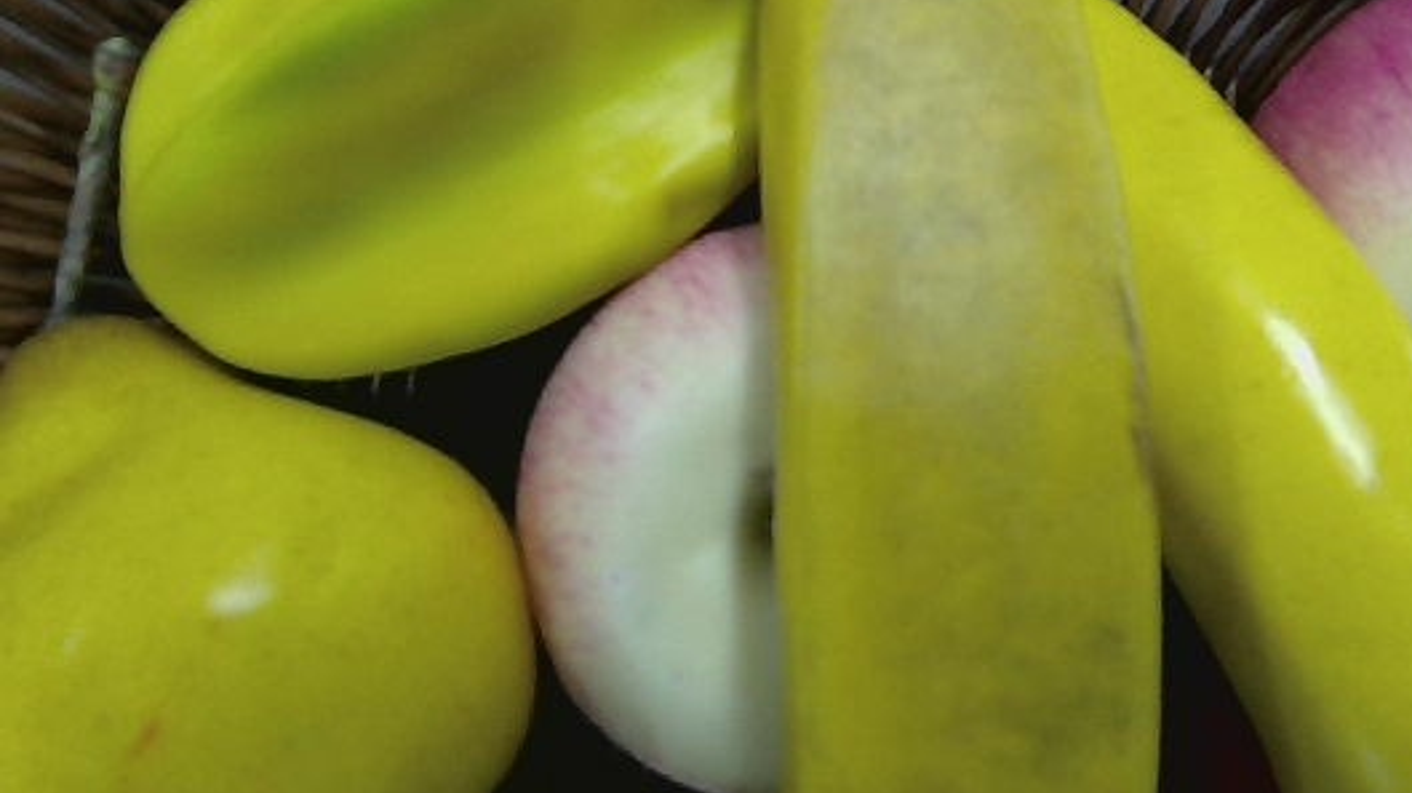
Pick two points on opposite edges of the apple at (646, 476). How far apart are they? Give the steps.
Real size ≈ 6.1 cm
Edge pixels: (640, 279), (655, 767)
Size in pixels = √((655 - 640)² + (767 - 279)²) = 488 px
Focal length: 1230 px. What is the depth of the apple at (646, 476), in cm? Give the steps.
Depth = focal length × real size / size in pixels = 1230 × 6.1 / 488 = 15.4 cm
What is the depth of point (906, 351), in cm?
12.1
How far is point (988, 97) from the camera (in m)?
0.131
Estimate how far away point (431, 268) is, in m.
0.156
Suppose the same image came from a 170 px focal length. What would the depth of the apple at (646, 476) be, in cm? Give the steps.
Depth = focal length × real size / size in pixels = 170 × 6.1 / 488 = 2.1 cm
